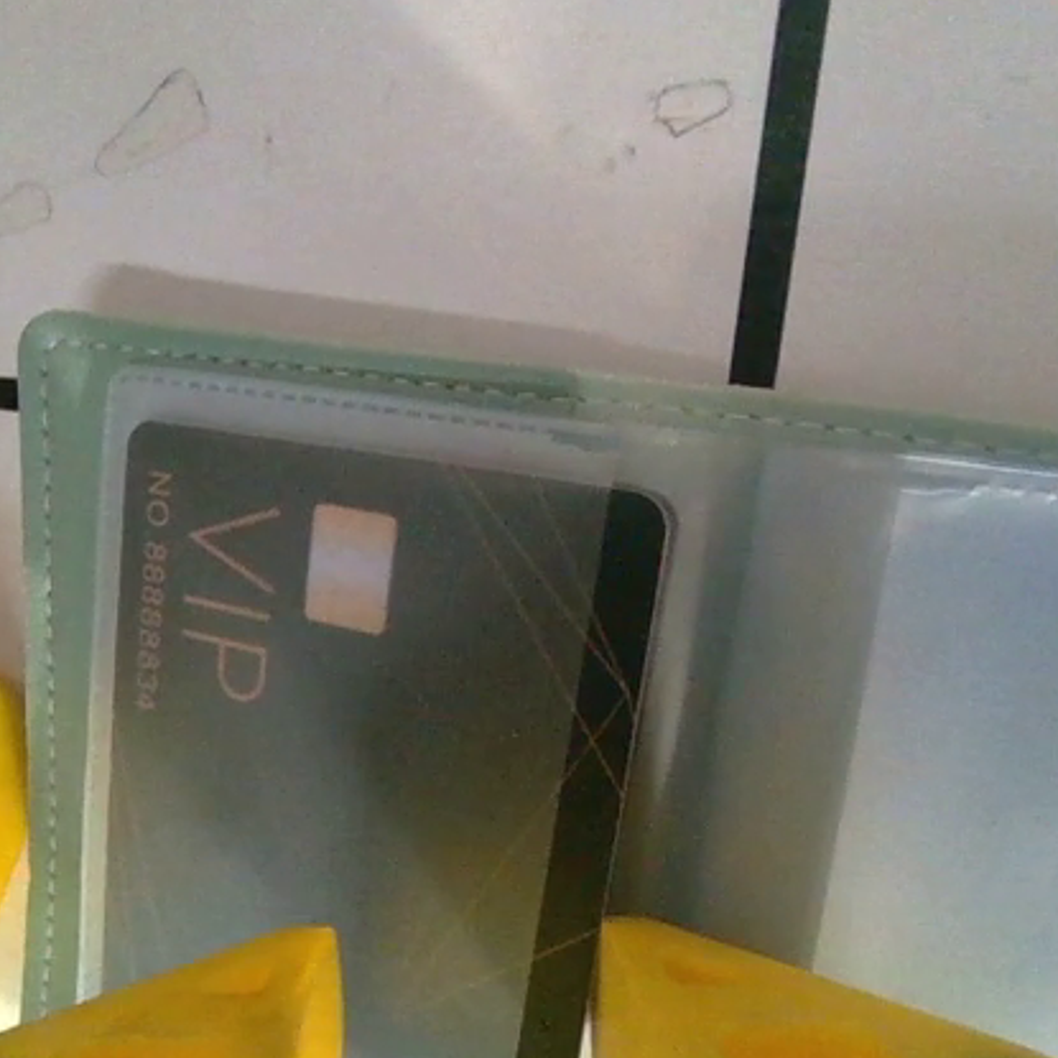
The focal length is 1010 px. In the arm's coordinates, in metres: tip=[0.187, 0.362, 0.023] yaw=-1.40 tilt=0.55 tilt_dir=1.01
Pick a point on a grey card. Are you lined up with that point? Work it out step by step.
Grey card: pixel (391, 725)
Going straight down, the gripper lands at: (464, 974)
Gap right in the image: about -0.006 m
Gap up in the image: about 0.023 m
Image right, in the arm's axes = (cos(yaw), sin(yaw)) = (cos(-1.40), sin(-1.40)) = (0.170, -0.985)
Image up, in the arm's axes = (-sin(yaw), cos(yaw)) = (0.985, 0.170)
Move = gap right * image right + gap up * image up = -0.006 * (0.170, -0.985) + 0.023 * (0.985, 0.170) = (0.022, 0.010) m
New position = tip + move = (0.187, 0.362) + (0.022, 0.010) = (0.209, 0.372) m
Distance to move = sqrt(0.022^2 + 0.010^2) = 0.024 m
Lined up (within 0.02 m)? 0.024 >= 0.02, so no
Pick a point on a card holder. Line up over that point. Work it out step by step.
Card holder: pixel (1000, 753)
Going straight down, the gripper lands at: (464, 974)
Gap right in the image: about 0.043 m
Gap up in the image: about 0.024 m
Image right, in the arm's axes = (cos(yaw), sin(yaw)) = (cos(-1.40), sin(-1.40)) = (0.170, -0.985)
Image up, in the arm's axes = (-sin(yaw), cos(yaw)) = (0.985, 0.170)
Move = gap right * image right + gap up * image up = 0.043 * (0.170, -0.985) + 0.024 * (0.985, 0.170) = (0.031, -0.038) m
New position = tip + move = (0.187, 0.362) + (0.031, -0.038) = (0.218, 0.324) m
Distance to move = sqrt(0.031^2 + (-0.038)^2) = 0.049 m
Lined up before moving (within 0.02 m)? 0.049 >= 0.02, so no
